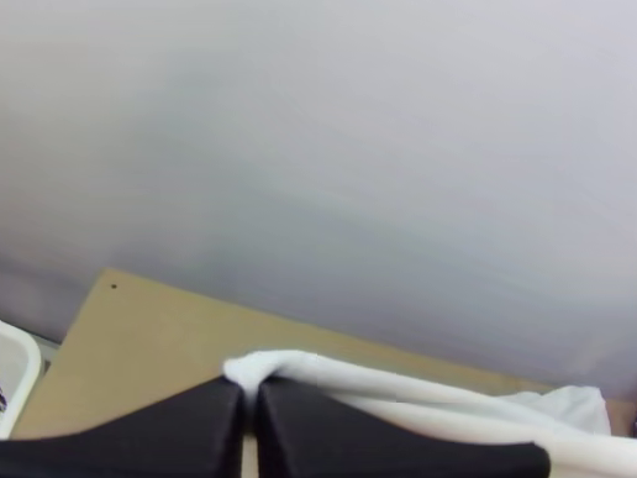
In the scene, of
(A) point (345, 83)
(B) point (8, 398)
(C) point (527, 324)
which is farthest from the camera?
(C) point (527, 324)

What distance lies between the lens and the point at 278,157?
1.494ft

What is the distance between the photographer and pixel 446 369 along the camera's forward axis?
21.66 inches

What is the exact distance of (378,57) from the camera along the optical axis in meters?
0.379

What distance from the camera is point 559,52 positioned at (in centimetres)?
35.1

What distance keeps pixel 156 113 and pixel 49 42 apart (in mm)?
151

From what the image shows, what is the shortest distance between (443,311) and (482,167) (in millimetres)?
227

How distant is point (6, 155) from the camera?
17.86 inches

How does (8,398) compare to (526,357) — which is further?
(526,357)

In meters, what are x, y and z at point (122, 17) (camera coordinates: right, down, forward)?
(-0.184, -0.226, 0.352)

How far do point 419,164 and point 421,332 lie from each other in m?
0.274

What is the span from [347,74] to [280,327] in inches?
12.19

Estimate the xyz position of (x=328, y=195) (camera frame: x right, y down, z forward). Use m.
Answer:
(0.012, -0.049, 0.484)

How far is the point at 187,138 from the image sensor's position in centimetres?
44.3

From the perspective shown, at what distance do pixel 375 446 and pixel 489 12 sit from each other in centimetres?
40.5

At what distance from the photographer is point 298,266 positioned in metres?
0.551

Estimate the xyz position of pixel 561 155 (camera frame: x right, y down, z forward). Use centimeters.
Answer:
(27.9, -9.8, 42.3)

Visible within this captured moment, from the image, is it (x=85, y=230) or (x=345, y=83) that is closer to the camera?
(x=345, y=83)

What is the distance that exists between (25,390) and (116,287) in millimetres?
181

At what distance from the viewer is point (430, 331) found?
610 millimetres

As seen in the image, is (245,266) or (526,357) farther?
(526,357)

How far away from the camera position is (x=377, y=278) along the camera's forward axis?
0.554m

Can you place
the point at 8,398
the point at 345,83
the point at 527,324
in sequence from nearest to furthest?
the point at 345,83 < the point at 8,398 < the point at 527,324
